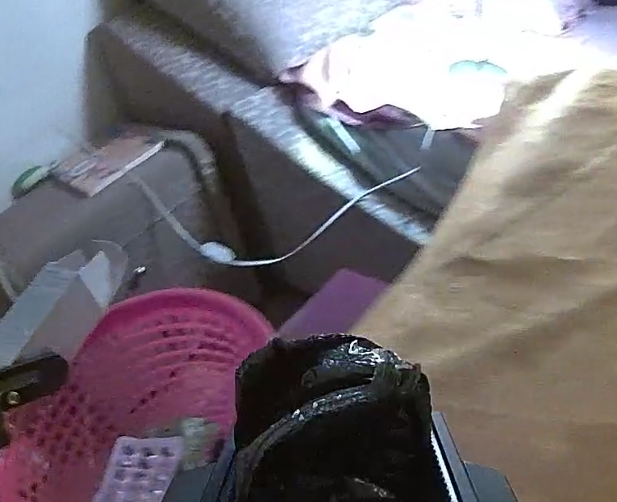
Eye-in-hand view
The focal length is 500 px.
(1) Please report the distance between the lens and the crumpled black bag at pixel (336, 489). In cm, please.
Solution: 8.8
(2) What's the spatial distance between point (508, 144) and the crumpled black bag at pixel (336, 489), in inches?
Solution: 11.2
